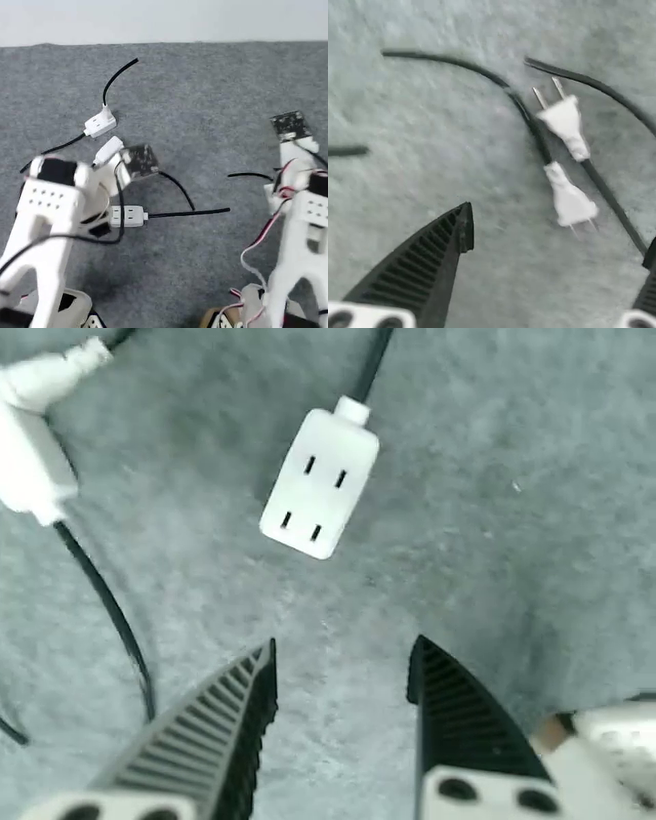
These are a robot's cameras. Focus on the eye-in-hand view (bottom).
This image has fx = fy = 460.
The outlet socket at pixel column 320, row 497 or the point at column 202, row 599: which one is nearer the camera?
outlet socket at pixel column 320, row 497
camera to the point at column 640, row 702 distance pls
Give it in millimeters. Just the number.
205
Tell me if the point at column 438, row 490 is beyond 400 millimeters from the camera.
No.
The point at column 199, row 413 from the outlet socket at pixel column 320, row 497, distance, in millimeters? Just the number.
61
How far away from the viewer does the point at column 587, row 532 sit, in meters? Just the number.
0.187
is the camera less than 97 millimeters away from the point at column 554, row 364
No.
